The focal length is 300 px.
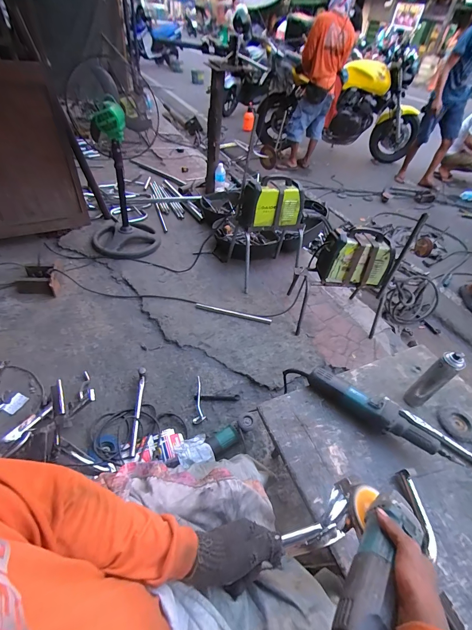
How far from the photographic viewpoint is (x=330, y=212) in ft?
7.63

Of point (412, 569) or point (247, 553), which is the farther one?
point (247, 553)

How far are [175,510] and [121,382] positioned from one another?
855 mm

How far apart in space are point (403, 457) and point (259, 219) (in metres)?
1.19

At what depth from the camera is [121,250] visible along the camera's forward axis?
1.89 meters

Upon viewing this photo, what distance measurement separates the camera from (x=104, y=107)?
4.411 ft

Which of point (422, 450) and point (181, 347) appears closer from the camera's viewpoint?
point (422, 450)

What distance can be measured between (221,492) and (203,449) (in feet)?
1.65

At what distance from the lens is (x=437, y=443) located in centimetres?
70.2

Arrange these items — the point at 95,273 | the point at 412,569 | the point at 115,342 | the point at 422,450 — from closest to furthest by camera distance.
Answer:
the point at 412,569 → the point at 422,450 → the point at 115,342 → the point at 95,273

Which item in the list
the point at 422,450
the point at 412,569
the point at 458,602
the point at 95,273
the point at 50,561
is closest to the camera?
the point at 50,561

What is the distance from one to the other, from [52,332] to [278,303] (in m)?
1.15

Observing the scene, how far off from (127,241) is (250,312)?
3.210ft

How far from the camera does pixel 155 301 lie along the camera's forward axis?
1592 mm

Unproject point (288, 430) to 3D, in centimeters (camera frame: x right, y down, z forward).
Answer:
(13.4, 29.2, 75.0)

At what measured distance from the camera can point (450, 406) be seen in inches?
33.52

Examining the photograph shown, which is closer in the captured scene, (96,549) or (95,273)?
(96,549)

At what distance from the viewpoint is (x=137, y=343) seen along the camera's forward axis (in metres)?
1.39

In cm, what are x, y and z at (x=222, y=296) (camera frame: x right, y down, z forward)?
(-7.4, -10.3, 163.0)

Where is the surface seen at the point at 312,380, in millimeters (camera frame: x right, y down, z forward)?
(216, 183, 833)

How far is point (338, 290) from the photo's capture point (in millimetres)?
1780

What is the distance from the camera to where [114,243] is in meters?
1.92

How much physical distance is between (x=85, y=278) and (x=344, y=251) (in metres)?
1.39
